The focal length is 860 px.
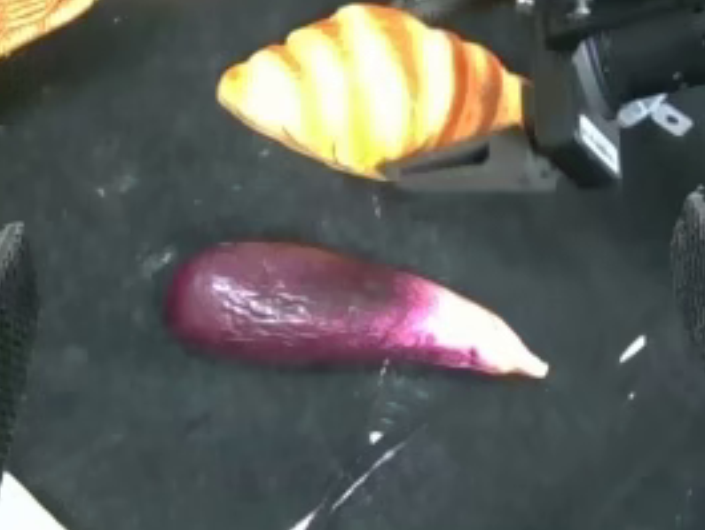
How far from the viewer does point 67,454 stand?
0.297 metres

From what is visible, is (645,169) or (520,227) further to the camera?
(645,169)

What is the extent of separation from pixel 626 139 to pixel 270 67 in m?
0.215

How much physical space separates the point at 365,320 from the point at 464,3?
0.161m

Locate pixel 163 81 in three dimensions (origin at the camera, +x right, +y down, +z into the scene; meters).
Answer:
(-0.081, -0.078, 0.362)

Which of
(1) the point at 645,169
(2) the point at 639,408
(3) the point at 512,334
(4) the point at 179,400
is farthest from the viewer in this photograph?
(1) the point at 645,169

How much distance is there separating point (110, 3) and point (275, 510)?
22.2 centimetres

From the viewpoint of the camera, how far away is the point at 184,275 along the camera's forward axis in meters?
0.309

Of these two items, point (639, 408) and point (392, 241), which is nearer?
point (392, 241)

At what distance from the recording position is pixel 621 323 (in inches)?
16.98

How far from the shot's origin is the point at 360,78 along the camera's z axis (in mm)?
359

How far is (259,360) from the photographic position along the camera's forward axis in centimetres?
32.6

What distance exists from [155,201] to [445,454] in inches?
6.28

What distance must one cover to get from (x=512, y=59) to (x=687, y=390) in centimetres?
18.8

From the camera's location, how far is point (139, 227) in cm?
33.6

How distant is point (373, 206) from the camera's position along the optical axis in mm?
389

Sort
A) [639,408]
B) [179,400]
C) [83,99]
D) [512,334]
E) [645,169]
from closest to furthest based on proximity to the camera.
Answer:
[179,400] → [83,99] → [512,334] → [639,408] → [645,169]

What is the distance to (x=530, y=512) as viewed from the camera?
0.373m

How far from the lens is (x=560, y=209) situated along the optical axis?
0.438 metres

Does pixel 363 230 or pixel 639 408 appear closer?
pixel 363 230

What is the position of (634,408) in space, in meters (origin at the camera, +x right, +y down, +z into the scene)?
(0.132, 0.068, 0.416)

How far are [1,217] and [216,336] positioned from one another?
9.3 cm

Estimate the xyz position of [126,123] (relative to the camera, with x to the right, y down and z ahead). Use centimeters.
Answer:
(-9.3, -5.8, 34.8)
